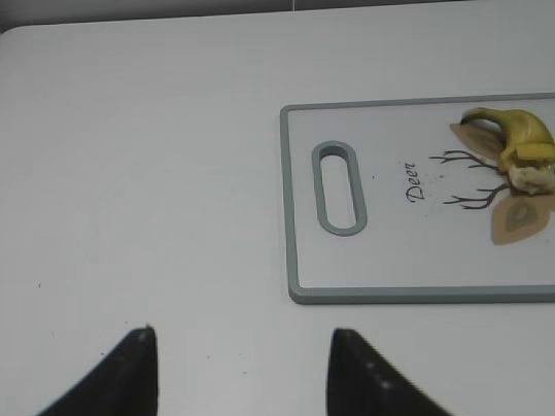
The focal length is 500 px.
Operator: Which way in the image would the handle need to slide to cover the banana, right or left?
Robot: Right.
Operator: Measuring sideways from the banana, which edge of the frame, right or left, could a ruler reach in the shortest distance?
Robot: Right.
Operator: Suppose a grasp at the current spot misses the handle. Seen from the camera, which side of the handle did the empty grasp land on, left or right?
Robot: Left.
